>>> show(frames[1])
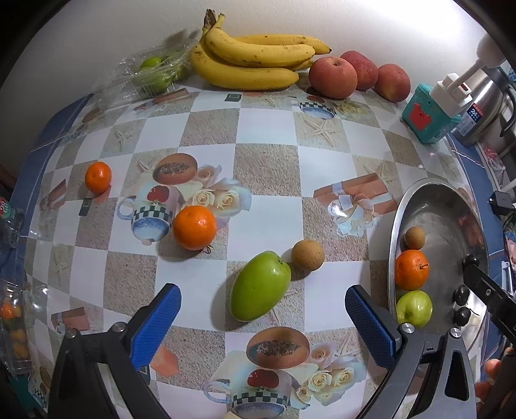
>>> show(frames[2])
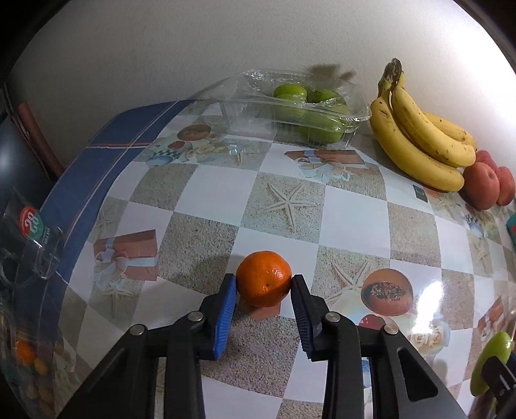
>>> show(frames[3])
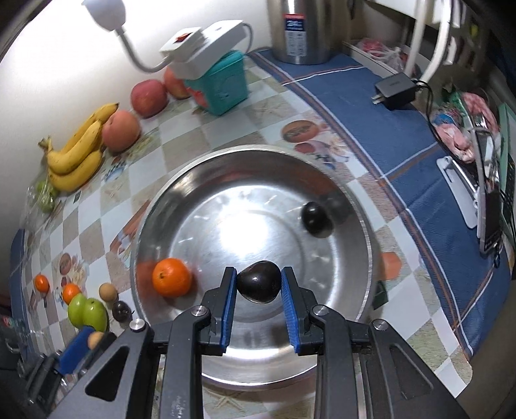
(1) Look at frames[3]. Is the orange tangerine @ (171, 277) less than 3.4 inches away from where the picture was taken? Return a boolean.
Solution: False
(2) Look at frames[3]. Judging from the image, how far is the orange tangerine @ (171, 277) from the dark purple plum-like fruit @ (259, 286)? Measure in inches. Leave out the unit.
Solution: 4.0
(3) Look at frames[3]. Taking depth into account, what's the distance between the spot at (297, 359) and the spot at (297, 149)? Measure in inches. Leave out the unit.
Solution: 8.8
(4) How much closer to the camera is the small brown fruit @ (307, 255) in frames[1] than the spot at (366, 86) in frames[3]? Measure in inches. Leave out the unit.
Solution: 5.3
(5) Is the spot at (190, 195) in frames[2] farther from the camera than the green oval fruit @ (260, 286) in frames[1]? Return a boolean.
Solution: True
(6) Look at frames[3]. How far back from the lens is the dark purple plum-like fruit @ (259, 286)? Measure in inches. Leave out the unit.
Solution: 4.1
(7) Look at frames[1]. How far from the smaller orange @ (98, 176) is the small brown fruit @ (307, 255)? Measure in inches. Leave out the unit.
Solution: 9.2
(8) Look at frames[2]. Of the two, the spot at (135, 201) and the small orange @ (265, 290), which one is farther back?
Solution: spot at (135, 201)
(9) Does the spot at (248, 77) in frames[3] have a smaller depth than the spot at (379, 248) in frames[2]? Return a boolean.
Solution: False
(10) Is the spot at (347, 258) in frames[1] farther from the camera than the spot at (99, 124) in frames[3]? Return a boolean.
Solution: False
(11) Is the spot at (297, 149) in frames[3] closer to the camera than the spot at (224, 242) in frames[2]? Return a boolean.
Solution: False
